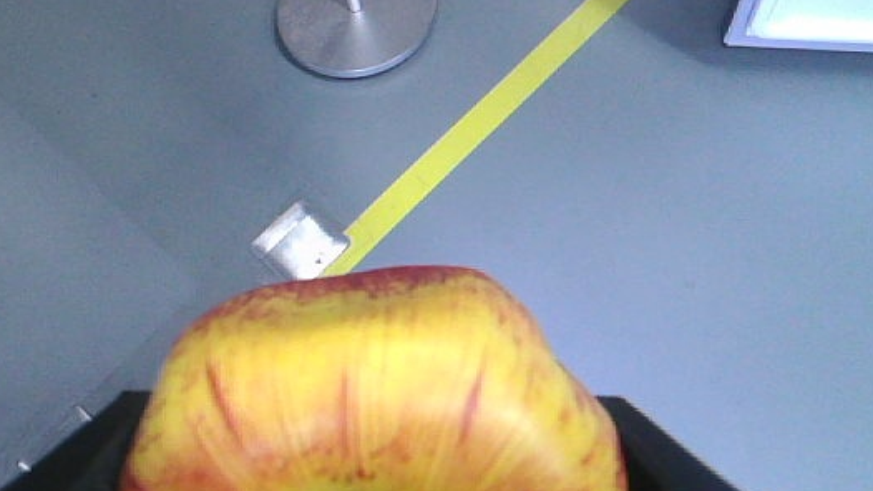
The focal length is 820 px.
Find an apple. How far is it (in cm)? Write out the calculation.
Pixel: (372, 483)
Edge pixels: (123, 470), (623, 470)
Apparent span = 623 - 123 = 500 px
True span ~ 6.1 cm
Distance from the camera = focal length * true span / apparent span = 820 * 6.1 / 500 = 10.0 cm
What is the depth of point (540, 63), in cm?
135.8
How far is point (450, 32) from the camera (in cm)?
141.3
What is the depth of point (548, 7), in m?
1.410
